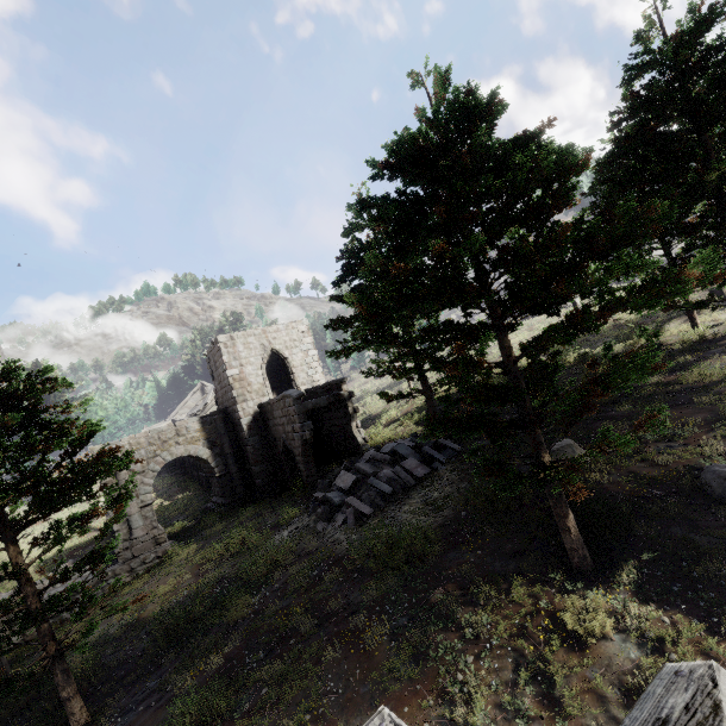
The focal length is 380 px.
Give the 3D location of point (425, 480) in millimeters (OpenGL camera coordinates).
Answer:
(2215, -4178, -13647)

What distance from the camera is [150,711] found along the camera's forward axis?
835 cm

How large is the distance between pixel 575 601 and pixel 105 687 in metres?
12.8

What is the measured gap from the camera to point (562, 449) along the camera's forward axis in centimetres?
1068

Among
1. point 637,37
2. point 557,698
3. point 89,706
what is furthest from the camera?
point 637,37

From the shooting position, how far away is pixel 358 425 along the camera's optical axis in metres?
20.6

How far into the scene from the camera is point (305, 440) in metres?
17.9

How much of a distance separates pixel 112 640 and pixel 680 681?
59.8 feet

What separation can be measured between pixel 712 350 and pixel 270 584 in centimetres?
1912

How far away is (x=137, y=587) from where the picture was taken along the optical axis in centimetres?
1698

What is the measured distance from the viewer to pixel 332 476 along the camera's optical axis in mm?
18418

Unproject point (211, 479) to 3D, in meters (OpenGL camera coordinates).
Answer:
(-9.90, -7.53, -24.74)

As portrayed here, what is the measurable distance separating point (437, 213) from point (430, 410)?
1147cm

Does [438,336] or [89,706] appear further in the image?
[89,706]

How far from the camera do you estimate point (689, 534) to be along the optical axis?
23.0 ft

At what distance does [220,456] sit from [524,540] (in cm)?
1968

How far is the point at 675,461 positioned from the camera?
9488mm

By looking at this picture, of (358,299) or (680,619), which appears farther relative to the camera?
(358,299)

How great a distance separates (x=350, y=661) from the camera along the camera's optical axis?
23.0 ft

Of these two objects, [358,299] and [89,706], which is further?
[89,706]

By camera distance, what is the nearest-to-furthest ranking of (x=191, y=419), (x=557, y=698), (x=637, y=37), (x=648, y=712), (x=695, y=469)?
1. (x=648, y=712)
2. (x=557, y=698)
3. (x=695, y=469)
4. (x=637, y=37)
5. (x=191, y=419)

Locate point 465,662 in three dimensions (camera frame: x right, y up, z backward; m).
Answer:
(1.65, -4.81, -6.17)

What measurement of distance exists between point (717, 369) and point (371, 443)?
1477 centimetres
